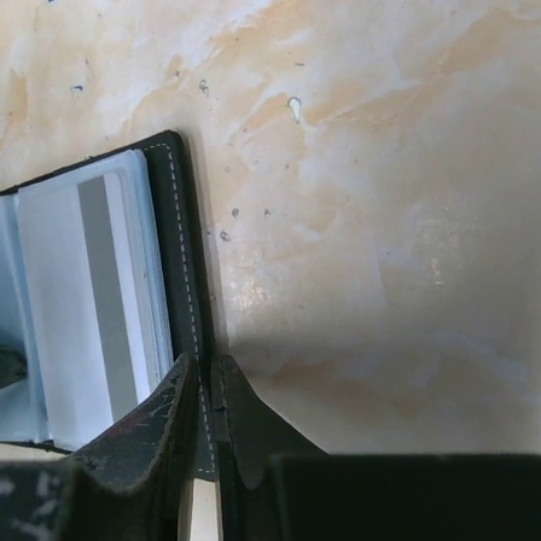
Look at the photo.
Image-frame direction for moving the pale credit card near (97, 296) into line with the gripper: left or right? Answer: Right.
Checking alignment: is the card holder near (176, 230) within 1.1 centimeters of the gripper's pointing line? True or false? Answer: False.
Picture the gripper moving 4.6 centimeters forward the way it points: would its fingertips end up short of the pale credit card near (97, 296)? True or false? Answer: False.
